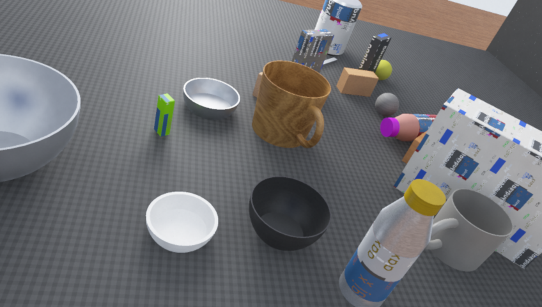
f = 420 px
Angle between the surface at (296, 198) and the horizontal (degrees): 67 deg
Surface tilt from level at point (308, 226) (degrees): 55 deg
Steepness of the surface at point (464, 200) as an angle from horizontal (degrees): 89 deg
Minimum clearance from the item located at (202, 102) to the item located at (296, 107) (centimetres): 2.4 cm
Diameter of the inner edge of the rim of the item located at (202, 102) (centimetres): 7.6 cm
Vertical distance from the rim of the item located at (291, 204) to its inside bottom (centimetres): 3.9 cm
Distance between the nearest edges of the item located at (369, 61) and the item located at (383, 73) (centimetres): 1.1 cm
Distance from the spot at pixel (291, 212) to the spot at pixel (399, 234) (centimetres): 14.6 cm
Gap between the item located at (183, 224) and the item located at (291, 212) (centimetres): 3.2 cm
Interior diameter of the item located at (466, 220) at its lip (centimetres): 7.0 cm
